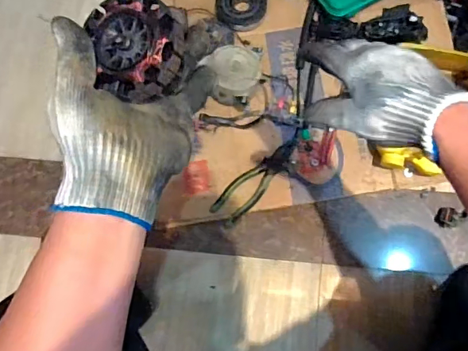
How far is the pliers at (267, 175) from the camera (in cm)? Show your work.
Edges: (215, 212), (289, 139)
Physical span across the line of sight ≈ 19.1 cm
Span in pixels = √((289 - 215)² + (212 - 139)²) = 104 px
Focal length ≈ 460 px
Depth = focal length · physical span / span in pixels = 460 · 19.1 / 104 = 84.5 cm
